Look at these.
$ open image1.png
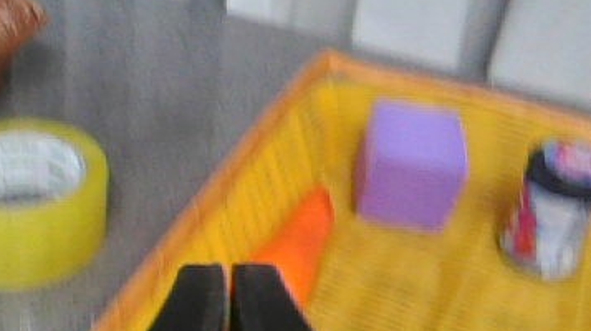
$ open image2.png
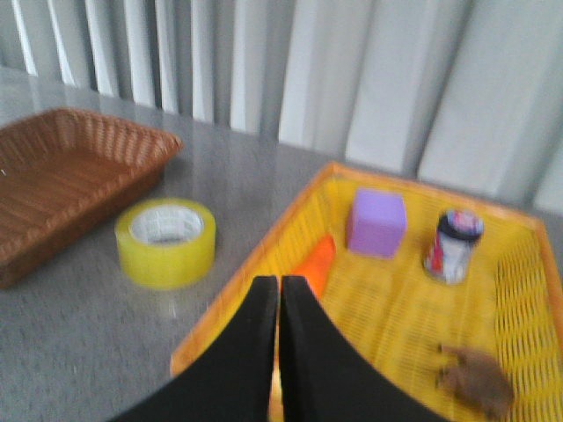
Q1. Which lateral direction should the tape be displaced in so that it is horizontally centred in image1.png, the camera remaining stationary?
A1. Right

